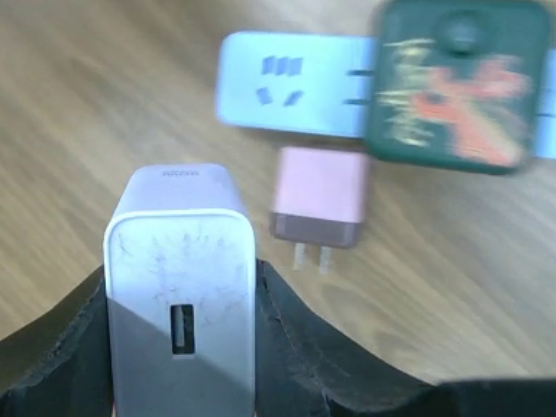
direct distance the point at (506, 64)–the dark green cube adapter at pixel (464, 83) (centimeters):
1.3
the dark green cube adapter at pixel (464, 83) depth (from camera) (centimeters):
19.2
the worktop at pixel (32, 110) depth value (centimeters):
32.5
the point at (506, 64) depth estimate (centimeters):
19.0
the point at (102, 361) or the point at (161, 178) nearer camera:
point at (102, 361)
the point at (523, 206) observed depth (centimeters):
27.4
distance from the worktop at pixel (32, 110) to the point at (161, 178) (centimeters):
21.8
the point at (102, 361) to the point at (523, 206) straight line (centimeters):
22.1
